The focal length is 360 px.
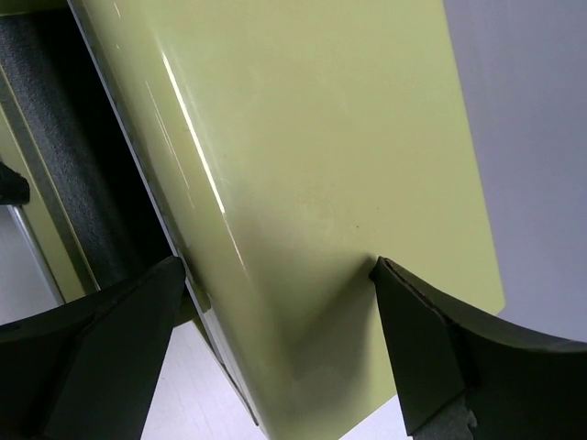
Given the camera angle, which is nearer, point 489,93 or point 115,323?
point 115,323

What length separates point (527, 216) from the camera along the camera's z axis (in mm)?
392

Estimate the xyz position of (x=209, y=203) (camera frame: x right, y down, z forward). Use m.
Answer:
(-0.028, -0.007, 0.120)

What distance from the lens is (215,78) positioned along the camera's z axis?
11.7cm

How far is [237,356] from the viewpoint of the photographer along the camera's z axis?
5.36 inches

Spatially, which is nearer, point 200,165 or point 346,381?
point 200,165

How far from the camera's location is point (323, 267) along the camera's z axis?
13.9cm

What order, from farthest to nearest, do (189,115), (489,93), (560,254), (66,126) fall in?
(560,254) → (489,93) → (66,126) → (189,115)

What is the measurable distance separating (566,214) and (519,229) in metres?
0.061

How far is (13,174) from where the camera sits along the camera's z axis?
0.191 meters

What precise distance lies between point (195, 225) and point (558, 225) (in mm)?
430

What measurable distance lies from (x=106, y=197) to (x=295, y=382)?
206 millimetres

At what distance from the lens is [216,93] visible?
0.117 m

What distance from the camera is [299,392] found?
5.51 inches

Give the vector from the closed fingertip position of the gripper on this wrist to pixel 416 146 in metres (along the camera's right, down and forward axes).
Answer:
(0.059, -0.051, 0.005)

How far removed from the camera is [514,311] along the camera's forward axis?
40.9cm

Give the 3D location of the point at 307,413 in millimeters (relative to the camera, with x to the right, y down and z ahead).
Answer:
(6, 75, 142)

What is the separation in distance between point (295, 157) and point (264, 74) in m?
0.030

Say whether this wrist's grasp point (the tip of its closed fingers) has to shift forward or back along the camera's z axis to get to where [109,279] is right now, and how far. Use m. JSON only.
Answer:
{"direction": "forward", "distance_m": 0.122}

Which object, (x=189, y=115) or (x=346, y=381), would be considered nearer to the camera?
(x=189, y=115)

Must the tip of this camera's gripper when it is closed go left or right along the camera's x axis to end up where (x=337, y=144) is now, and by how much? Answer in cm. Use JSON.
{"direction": "right", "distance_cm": 2.3}

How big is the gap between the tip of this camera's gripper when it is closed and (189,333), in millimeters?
212

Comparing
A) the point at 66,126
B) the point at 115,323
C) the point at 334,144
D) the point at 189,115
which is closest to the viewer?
the point at 115,323

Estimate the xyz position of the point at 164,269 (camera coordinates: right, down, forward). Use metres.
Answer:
(-0.047, 0.016, 0.129)

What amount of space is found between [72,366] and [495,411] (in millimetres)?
85

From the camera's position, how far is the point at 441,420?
3.37 inches

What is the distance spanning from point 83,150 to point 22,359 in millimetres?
235
